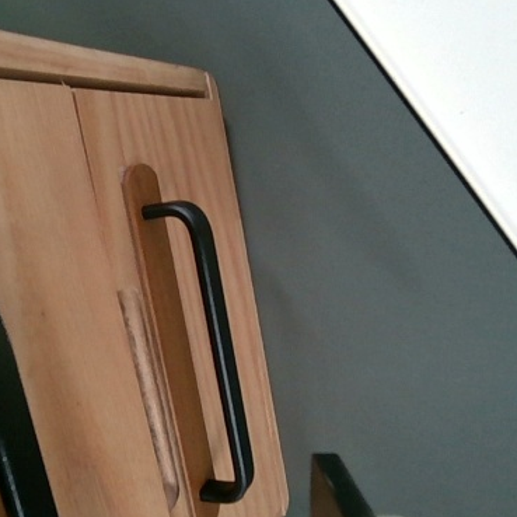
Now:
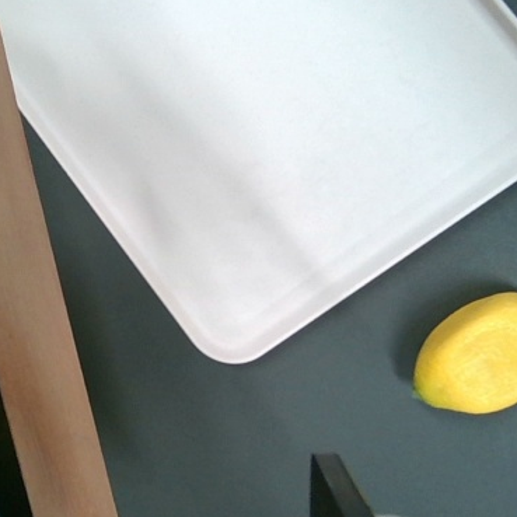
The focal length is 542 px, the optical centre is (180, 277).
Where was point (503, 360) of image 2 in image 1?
out of view
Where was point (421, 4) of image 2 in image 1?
out of view
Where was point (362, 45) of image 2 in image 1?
out of view
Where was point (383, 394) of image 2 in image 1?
out of view
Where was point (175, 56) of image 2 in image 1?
out of view
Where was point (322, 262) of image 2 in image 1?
out of view
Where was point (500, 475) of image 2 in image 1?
out of view
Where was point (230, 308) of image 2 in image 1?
out of view
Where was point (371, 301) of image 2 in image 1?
out of view
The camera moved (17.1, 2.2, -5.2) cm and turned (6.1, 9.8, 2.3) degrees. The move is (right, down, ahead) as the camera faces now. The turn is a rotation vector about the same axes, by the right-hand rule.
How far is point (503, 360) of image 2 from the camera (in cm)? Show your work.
Same point in image 1: out of view, so can't triangulate
Estimated depth: about 29.7 cm
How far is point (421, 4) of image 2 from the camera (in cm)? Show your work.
Same point in image 1: out of view, so can't triangulate
Estimated depth: about 31.4 cm
